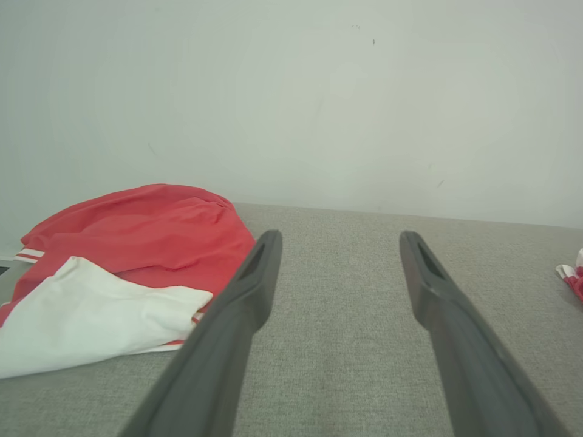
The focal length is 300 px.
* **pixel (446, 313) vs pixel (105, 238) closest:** Pixel (446, 313)
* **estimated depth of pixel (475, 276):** 11.4 in
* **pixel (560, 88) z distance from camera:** 19.4 in
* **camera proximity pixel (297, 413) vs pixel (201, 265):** Pixel (297, 413)
